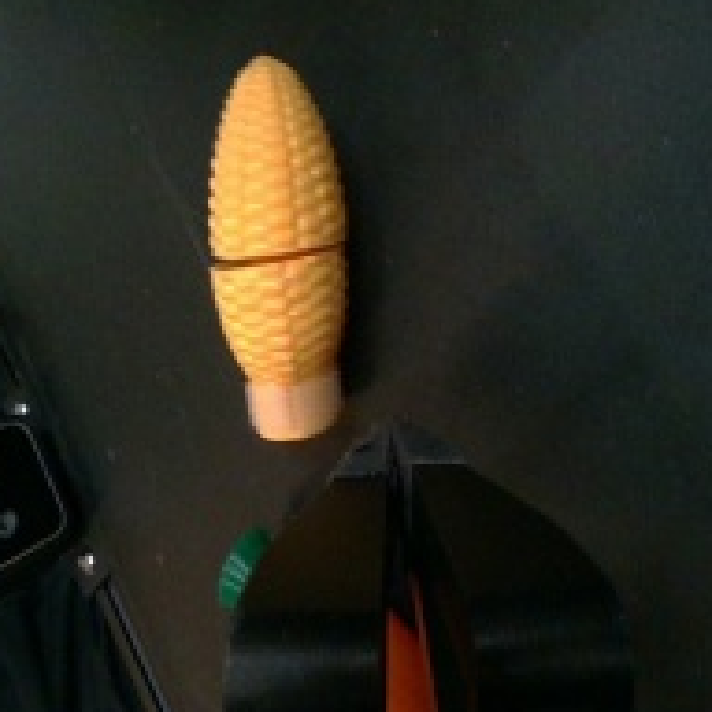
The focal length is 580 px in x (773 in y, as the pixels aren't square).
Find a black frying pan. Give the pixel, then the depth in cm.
black frying pan not found
